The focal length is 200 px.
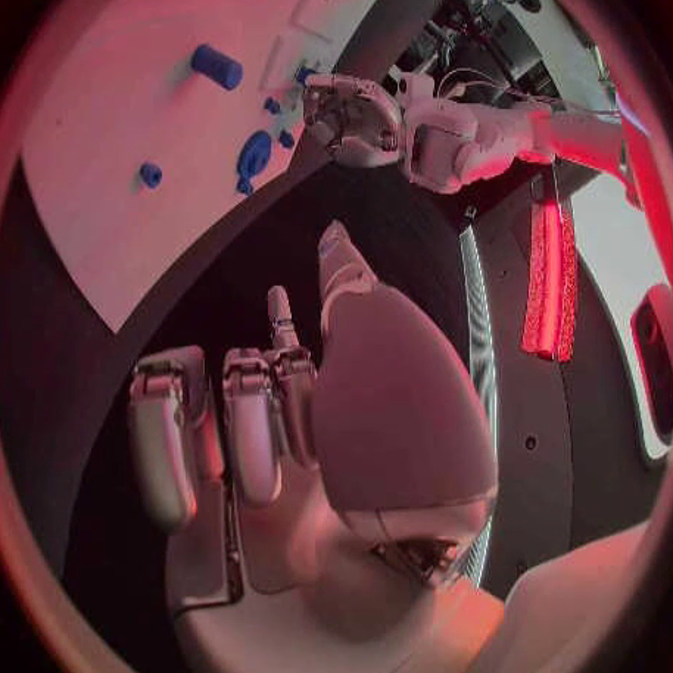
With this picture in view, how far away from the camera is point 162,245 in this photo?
0.165m

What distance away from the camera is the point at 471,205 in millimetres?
2017

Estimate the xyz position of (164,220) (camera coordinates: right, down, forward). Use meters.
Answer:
(-0.181, -0.097, 0.147)

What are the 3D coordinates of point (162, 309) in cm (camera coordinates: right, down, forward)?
(-27.7, -3.2, 24.3)

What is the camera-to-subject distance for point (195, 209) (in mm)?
188

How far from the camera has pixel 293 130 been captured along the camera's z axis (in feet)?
0.899

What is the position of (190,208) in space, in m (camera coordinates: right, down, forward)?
(-0.174, -0.121, 0.179)

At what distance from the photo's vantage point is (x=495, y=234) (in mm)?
1724

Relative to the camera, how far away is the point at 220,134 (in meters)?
0.145

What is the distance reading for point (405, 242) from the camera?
4.452 ft

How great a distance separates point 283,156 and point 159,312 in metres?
0.315

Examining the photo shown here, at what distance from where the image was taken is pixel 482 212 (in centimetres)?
199.9

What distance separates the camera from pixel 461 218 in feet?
7.192
